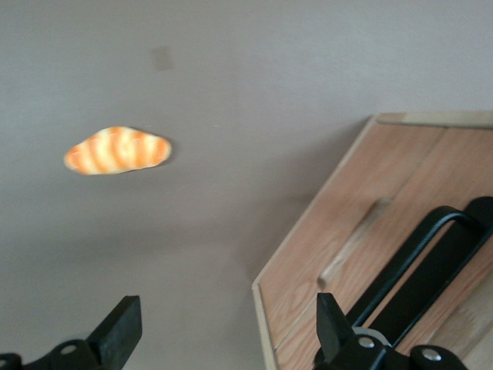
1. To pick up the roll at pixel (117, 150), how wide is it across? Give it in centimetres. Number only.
6.3
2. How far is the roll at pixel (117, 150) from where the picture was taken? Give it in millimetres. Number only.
393
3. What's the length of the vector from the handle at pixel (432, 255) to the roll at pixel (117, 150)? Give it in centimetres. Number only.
36.9
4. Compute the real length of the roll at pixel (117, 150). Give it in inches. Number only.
5.4
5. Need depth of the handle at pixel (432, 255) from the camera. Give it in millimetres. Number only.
225
